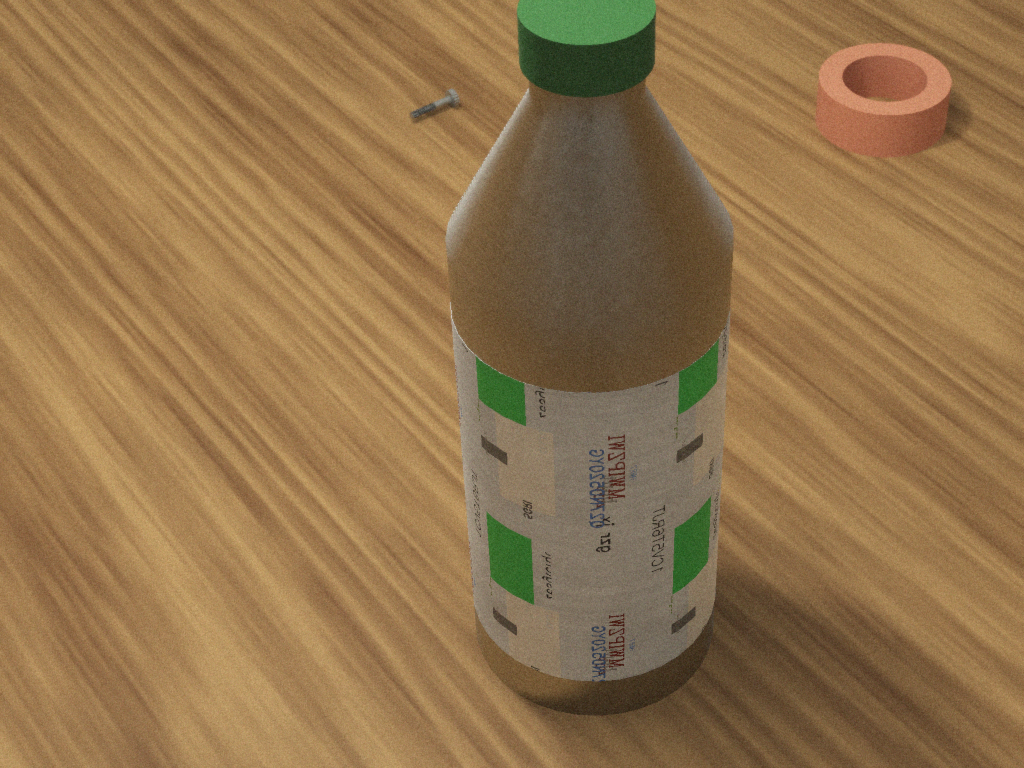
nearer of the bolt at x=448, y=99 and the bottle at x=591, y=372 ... the bottle
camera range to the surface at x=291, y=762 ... 503mm
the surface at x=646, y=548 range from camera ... 469mm
